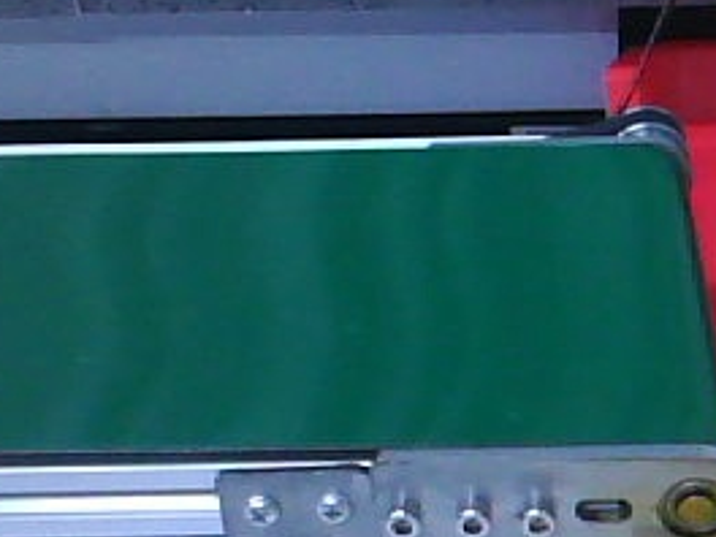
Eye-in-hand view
(1) Could you work out the distance between the surface at (147,123) and the surface at (283,188)? Use millimeters. No need to be exact.
Solution: Roughly 237 mm
(2) In this image, which is closer: the surface at (622,280) or the surface at (709,248)?
Solution: The surface at (622,280)
(3) Estimate how far from the lens the surface at (283,188) is. Use millimeters. No need to be exact.
Solution: Roughly 394 mm
(4) How far into the scene is the surface at (166,55), counting from the camera? Use millimeters. No need to be exact.
Solution: Roughly 591 mm
(5) Depth estimate for the surface at (147,123), please. Use millimeters. No need to be exact.
Solution: Roughly 616 mm
(6) How far is the surface at (492,112) away from the surface at (166,55)? Use millimeters. No need to be exact.
Solution: Roughly 141 mm
(7) For the surface at (492,112) and the surface at (706,522), whose distance to the camera is larger?
Solution: The surface at (492,112)
(8) Could you work out the distance between the surface at (706,522) and the surface at (622,280)? Use millimeters. No need to be exact.
Solution: Roughly 78 mm
